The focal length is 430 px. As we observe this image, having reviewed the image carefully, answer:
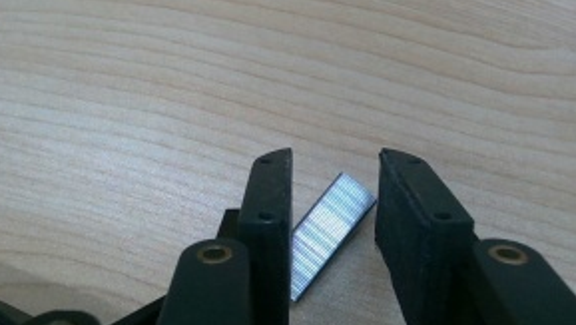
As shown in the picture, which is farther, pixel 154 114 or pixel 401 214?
pixel 154 114

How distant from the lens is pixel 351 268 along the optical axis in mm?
119

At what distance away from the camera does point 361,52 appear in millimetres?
144

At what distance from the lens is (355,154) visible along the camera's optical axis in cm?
13.1

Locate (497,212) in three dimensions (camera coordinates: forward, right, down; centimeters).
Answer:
(12.2, 6.0, 1.4)

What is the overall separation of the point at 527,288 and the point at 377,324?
6.0 centimetres

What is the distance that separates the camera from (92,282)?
0.396 ft

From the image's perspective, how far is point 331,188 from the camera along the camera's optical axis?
0.117 m

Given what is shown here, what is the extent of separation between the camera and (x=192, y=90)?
14.2 centimetres

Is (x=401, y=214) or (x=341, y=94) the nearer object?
(x=401, y=214)

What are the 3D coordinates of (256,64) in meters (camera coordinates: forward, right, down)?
(0.144, -0.011, -0.033)

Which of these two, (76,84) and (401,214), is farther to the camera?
(76,84)

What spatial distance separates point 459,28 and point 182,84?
96 millimetres

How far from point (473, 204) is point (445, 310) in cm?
5.8

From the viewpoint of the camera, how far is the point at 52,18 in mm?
155

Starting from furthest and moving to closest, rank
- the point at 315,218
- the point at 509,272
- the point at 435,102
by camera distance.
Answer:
the point at 435,102
the point at 315,218
the point at 509,272

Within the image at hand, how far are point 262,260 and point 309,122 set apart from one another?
0.069 meters

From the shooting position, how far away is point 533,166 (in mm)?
127

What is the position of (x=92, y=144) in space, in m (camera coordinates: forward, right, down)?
(0.136, -0.061, -0.006)

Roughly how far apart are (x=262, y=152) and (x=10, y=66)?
9.2cm

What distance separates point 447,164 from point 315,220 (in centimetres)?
4.5

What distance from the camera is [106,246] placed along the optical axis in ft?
0.407

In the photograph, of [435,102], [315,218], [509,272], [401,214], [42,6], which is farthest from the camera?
[42,6]
